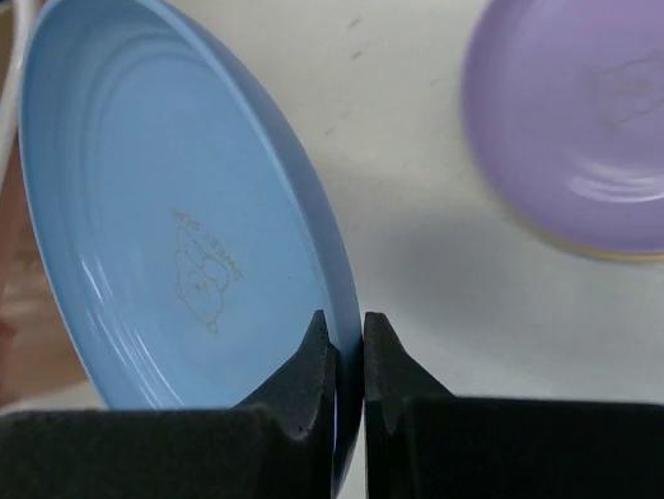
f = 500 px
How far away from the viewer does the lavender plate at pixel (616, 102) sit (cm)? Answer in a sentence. The camera is 30.0 cm from the lavender plate at pixel (616, 102).
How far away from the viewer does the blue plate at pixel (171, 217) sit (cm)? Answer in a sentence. The camera is 19.5 cm from the blue plate at pixel (171, 217).
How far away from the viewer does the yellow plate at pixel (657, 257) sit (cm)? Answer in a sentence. The camera is 26.4 cm from the yellow plate at pixel (657, 257).
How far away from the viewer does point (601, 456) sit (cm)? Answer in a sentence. The camera is 3.2 cm from point (601, 456).
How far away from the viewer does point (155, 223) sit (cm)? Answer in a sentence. The camera is 20.3 cm from point (155, 223).
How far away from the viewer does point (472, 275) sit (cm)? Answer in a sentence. The camera is 34.3 cm from point (472, 275).
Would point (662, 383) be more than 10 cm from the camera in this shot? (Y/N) Y
